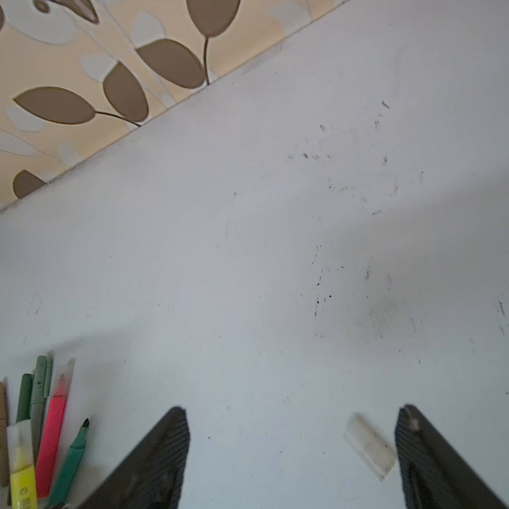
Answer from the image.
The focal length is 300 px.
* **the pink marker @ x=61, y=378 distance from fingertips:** 410 millimetres
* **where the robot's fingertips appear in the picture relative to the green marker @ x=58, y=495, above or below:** Above
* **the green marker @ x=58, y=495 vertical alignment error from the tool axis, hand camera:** Down 262 millimetres
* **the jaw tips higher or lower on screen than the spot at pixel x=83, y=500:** Higher
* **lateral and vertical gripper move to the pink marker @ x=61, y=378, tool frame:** Left 283 millimetres, down 212 millimetres
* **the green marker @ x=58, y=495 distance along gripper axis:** 112 millimetres
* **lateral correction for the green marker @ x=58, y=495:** Left 238 millimetres
